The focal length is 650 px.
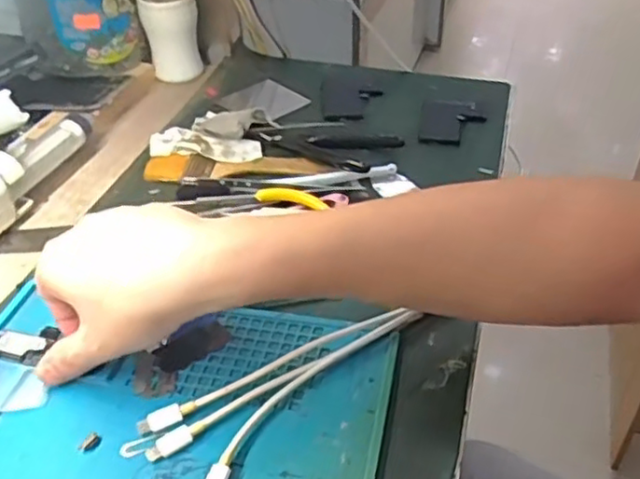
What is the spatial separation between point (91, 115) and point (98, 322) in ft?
0.977

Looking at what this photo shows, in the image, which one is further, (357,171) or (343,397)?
(357,171)

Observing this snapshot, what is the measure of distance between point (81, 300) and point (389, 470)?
0.177 metres

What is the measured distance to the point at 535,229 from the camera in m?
0.307

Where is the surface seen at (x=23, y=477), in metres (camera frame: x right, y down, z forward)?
(-0.147, 0.119, 0.340)

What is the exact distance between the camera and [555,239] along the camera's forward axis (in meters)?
0.304

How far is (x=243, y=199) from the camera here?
49.7 centimetres

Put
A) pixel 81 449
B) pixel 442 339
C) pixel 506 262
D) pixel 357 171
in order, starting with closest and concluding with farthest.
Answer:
pixel 506 262, pixel 81 449, pixel 442 339, pixel 357 171

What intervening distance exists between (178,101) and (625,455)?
986mm

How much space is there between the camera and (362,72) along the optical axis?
662mm

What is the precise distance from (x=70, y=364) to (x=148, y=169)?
215 millimetres

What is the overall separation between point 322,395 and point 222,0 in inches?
17.60

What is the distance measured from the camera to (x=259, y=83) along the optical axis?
2.185ft

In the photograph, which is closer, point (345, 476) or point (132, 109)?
point (345, 476)

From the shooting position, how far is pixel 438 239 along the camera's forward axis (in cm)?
31.5

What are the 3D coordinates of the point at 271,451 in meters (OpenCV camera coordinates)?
(-0.024, 0.111, 0.342)

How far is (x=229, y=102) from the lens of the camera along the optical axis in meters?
0.654

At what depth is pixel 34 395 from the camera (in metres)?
0.375

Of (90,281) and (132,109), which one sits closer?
(90,281)

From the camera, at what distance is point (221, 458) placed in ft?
1.092

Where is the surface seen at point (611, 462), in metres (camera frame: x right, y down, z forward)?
(0.523, 0.402, 1.123)

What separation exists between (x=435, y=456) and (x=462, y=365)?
5.9cm

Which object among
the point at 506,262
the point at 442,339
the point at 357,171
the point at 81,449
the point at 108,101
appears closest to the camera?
the point at 506,262
